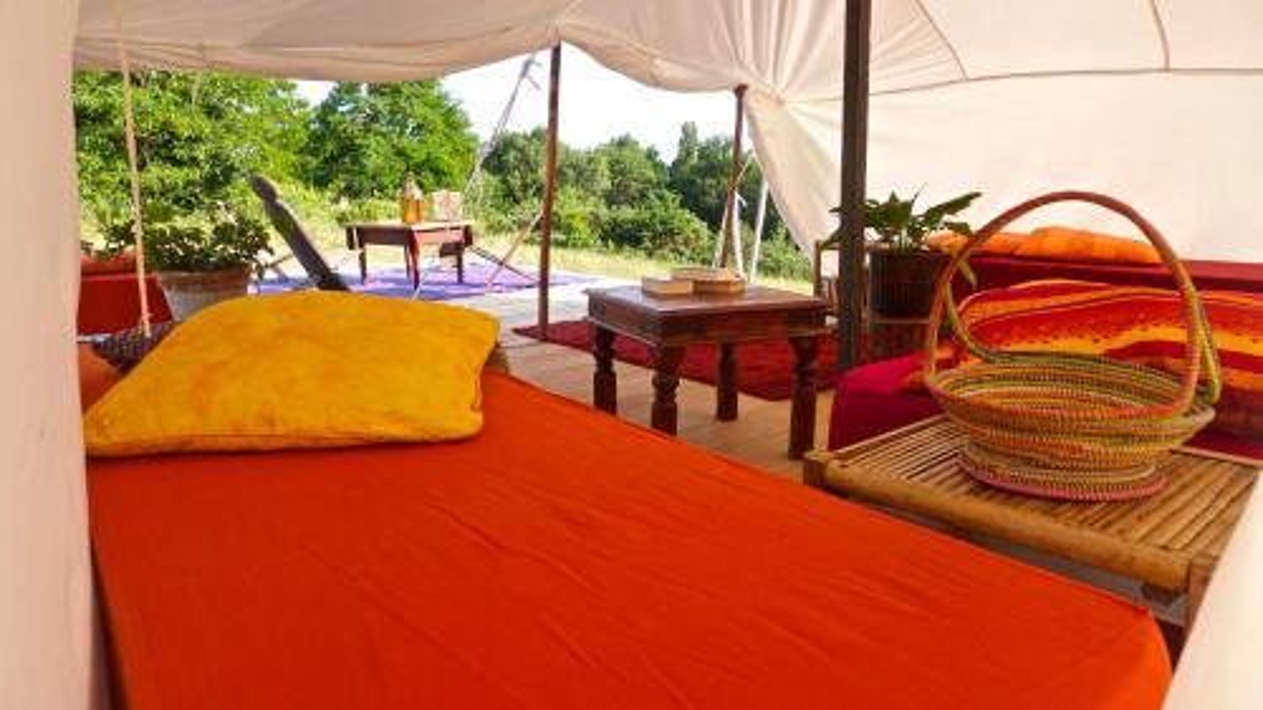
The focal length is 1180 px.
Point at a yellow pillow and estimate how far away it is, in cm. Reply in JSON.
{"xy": [301, 377], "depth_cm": 163.7}
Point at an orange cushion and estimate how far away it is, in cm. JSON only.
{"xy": [1084, 246], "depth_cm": 298.3}
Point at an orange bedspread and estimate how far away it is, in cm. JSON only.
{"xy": [574, 582], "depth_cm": 125.5}
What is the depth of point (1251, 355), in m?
1.925
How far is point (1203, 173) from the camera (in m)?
4.098
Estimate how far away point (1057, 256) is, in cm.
301.0
